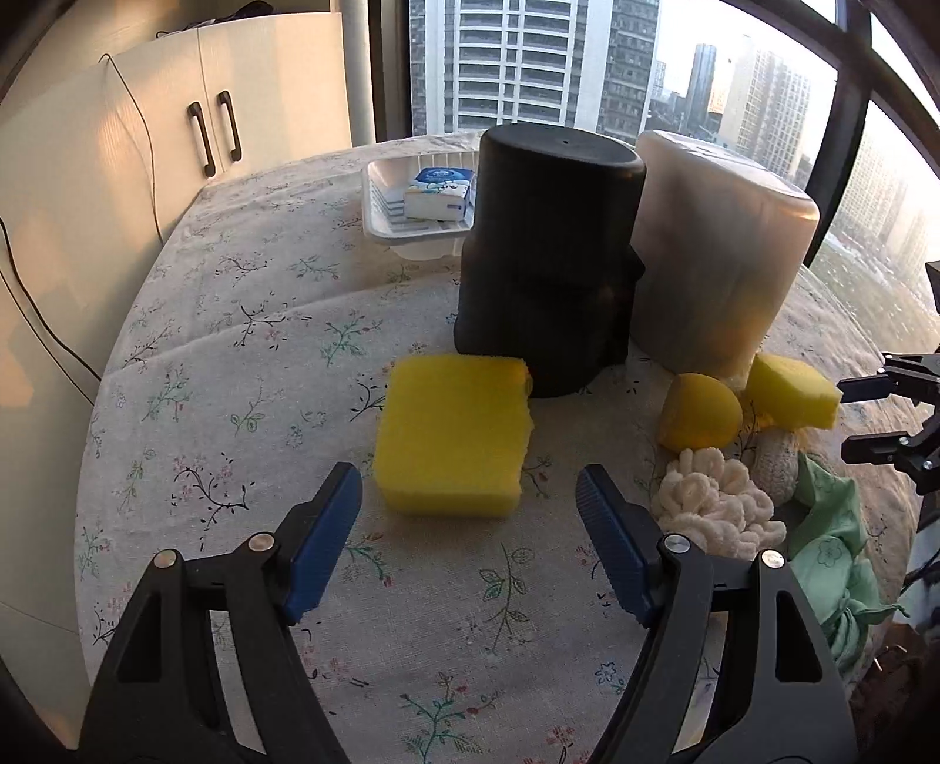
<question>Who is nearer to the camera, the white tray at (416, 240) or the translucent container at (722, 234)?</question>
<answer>The closer one is the translucent container.</answer>
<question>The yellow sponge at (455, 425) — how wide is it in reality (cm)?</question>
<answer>Just about 5.8 cm.</answer>
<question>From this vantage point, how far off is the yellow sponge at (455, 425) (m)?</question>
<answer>It's 0.140 m away.</answer>
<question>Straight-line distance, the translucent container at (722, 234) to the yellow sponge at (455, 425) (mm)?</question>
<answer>It comes to 145 mm.</answer>
